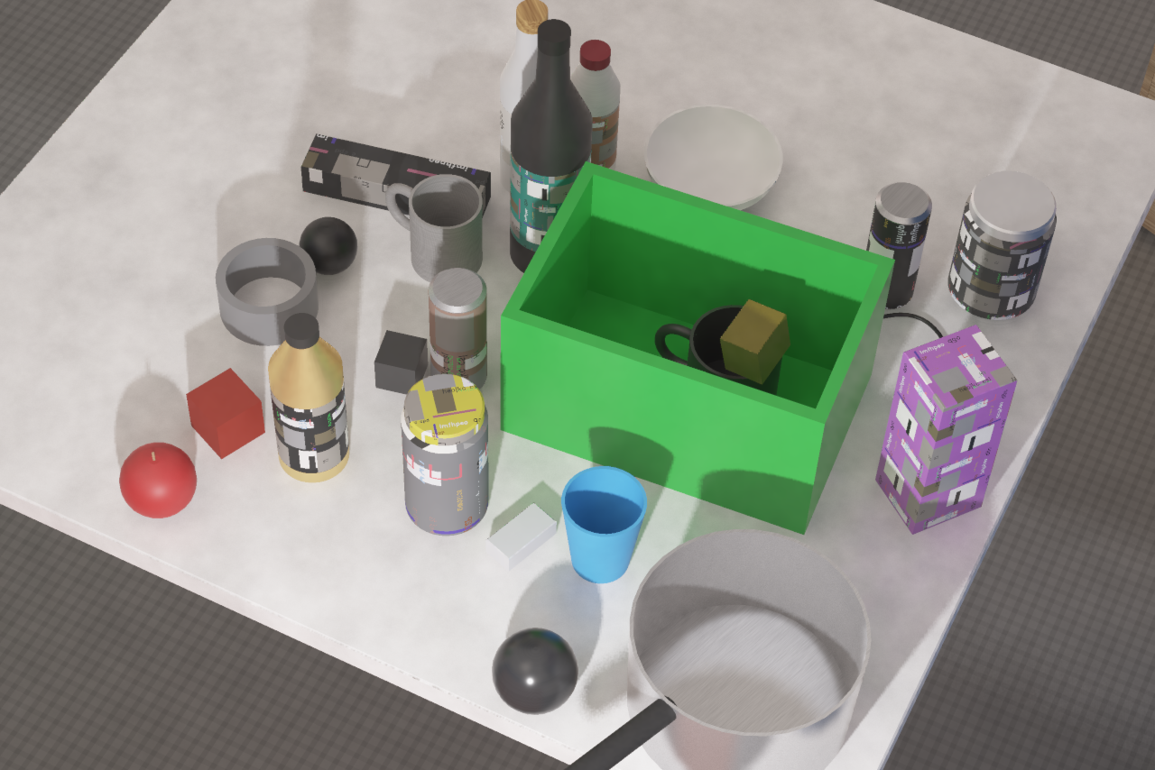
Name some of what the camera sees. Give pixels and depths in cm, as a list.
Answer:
- block (755, 341): 215.6 cm
- cup (603, 521): 216.7 cm

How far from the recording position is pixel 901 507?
2.195m

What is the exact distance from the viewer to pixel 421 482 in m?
2.116

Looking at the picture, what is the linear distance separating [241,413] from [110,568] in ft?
3.361

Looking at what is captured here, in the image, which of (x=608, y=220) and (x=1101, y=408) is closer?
(x=608, y=220)

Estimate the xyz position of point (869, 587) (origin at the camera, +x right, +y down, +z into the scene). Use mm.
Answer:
(261, 181, 2160)

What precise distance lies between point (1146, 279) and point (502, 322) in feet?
5.390

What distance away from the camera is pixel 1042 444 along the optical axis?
3.317m

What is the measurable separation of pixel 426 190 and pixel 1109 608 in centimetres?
127.0

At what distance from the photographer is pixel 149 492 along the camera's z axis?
7.010 feet

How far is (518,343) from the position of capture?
2140 millimetres

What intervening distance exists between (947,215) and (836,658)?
544 millimetres

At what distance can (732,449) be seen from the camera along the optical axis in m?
2.135

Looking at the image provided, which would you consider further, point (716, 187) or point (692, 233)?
point (716, 187)

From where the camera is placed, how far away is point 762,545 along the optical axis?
206.6 cm

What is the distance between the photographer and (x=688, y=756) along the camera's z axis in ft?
6.535

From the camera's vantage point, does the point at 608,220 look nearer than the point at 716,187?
Yes

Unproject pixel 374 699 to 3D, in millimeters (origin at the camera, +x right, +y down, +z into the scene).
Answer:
(-255, 397, 3044)
